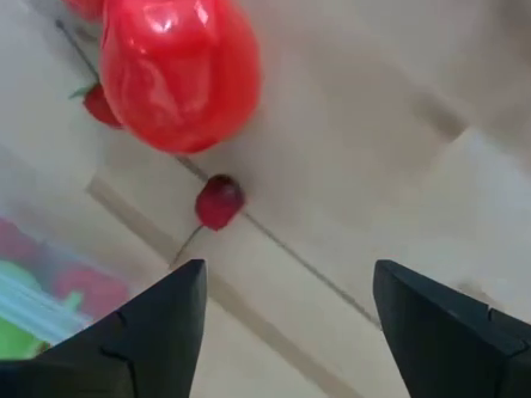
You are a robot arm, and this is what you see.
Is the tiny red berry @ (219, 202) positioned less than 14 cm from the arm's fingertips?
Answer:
Yes.
